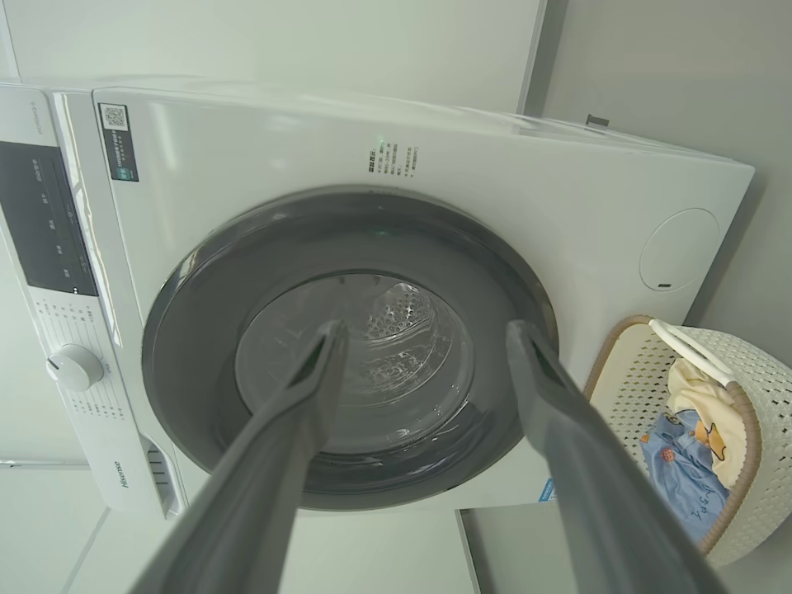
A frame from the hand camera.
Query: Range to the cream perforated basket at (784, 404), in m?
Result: About 0.342 m
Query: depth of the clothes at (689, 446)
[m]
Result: About 0.454 m
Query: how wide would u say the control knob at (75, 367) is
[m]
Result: About 0.053 m
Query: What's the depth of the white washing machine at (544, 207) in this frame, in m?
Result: About 0.424 m
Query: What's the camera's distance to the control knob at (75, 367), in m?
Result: About 0.438 m
